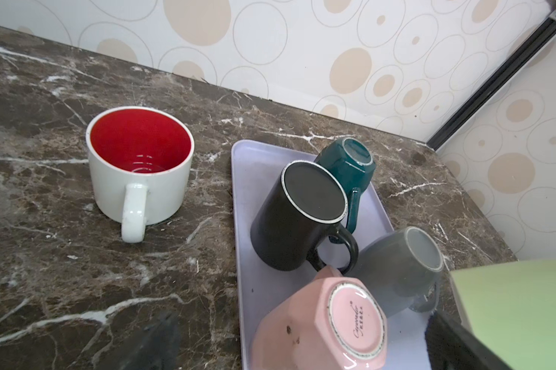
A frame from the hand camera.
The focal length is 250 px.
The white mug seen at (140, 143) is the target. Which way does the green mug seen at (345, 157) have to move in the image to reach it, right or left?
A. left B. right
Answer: A
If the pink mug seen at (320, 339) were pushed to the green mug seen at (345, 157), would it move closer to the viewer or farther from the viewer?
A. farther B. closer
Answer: A
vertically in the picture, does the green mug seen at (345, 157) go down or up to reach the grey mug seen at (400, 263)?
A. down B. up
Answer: A
